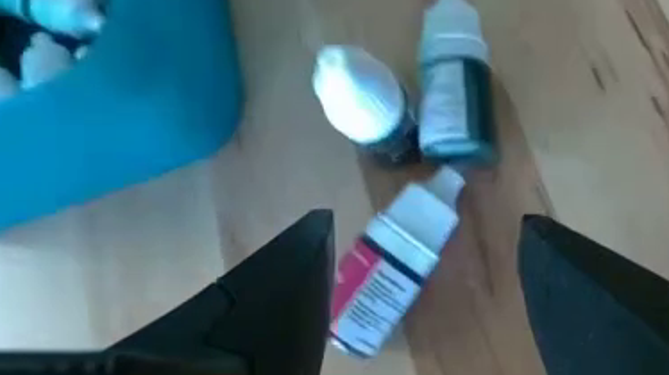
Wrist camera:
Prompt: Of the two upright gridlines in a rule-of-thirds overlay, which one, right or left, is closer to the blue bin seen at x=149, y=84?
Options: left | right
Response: left

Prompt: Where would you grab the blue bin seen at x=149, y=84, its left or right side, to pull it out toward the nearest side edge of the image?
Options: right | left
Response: left

